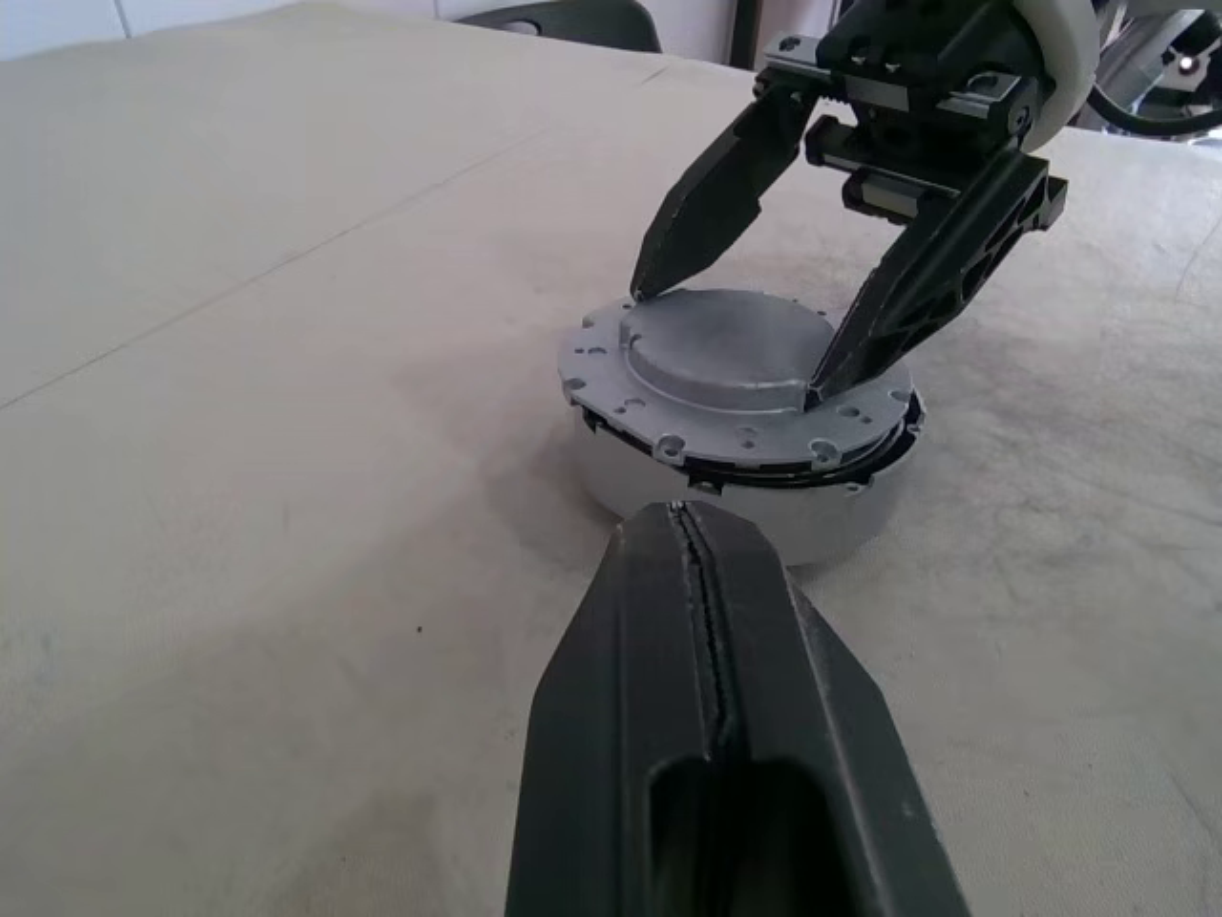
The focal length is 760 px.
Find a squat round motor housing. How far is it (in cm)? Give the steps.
Pixel: (684, 383)
Edge pixels: (560, 366), (905, 465)
Size in the image = sqrt((905 - 560)**2 + (465 - 366)**2) = 359 px
True size ~ 9.0 cm
Distance = focal length * true size / size in the image = 760 * 9.0 / 359 = 19.1 cm
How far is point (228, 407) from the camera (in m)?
0.234
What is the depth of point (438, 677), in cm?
16.5
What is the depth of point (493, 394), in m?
0.246
